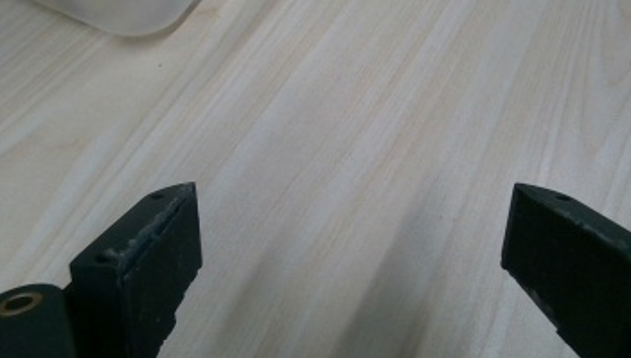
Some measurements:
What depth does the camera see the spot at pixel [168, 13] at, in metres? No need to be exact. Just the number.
0.16
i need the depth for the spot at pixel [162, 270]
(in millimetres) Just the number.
75
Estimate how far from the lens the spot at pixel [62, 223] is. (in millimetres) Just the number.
133
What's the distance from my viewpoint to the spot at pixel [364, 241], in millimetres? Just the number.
135
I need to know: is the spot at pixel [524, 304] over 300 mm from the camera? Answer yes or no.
No.
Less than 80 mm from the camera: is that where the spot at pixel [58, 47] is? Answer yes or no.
No.
